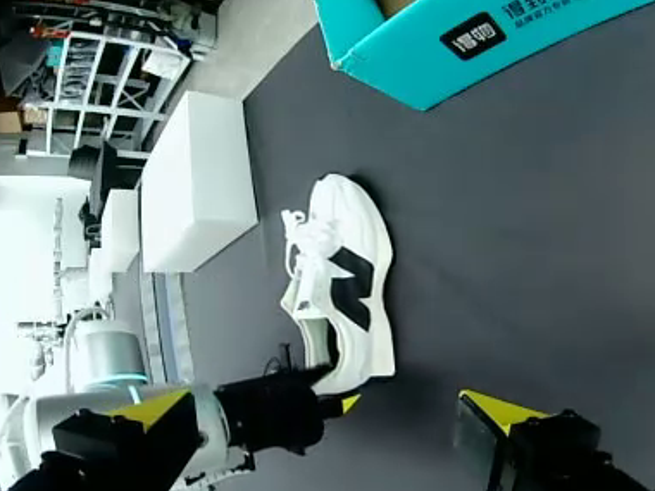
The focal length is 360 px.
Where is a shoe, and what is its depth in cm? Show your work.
Position in the image: (342, 247)
Opposite edges: (335, 174), (338, 391)
Apparent size = sqrt((338 - 335)^2 + (391 - 174)^2) = 217 px
True size: about 28.1 cm
Distance = focal length * true size / apparent size = 360 * 28.1 / 217 = 46.6 cm
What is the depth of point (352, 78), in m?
0.512
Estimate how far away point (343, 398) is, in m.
0.445
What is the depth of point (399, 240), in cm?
45.7
